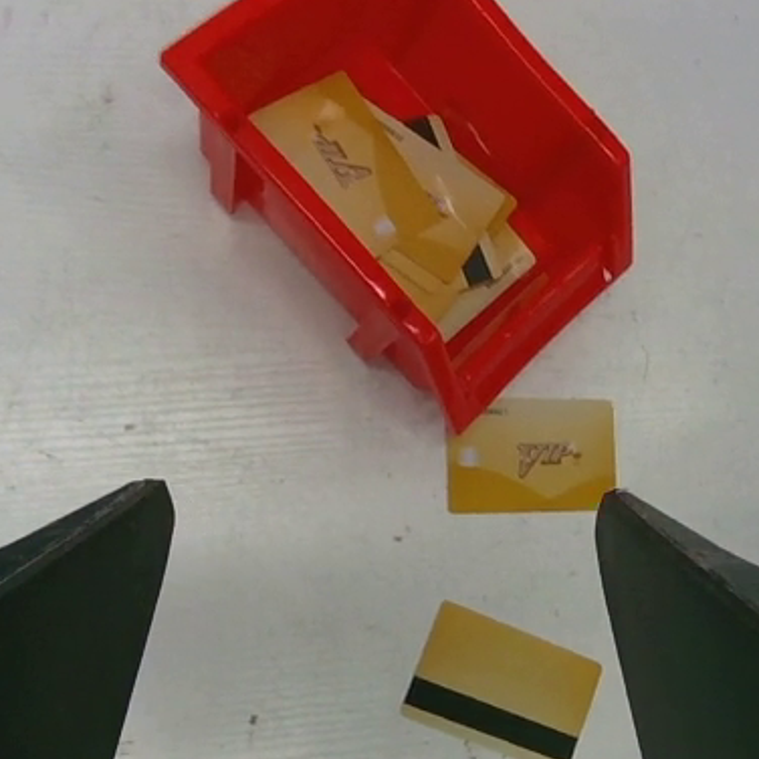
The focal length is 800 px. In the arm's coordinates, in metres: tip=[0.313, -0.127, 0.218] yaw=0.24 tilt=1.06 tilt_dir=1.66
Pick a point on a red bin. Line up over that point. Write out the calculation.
Red bin: pixel (378, 3)
Going straight down, the gripper lands at: (281, 524)
Offset right in the image: about 0.029 m
Offset up in the image: about 0.219 m
Image right, in the arm's axes = (cos(yaw), sin(yaw)) = (cos(0.24), sin(0.24)) = (0.971, 0.238)
Image up, in the arm's axes = (-sin(yaw), cos(yaw)) = (-0.238, 0.971)
Move = offset right * image right + offset up * image up = 0.029 * (0.971, 0.238) + 0.219 * (-0.238, 0.971) = (-0.024, 0.220) m
New position = tip + move = (0.313, -0.127) + (-0.024, 0.220) = (0.289, 0.093) m
Length of the move = sqrt((-0.024)^2 + 0.220^2) = 0.221 m
Already lined up (within 0.02 m)? 0.221 >= 0.02, so no
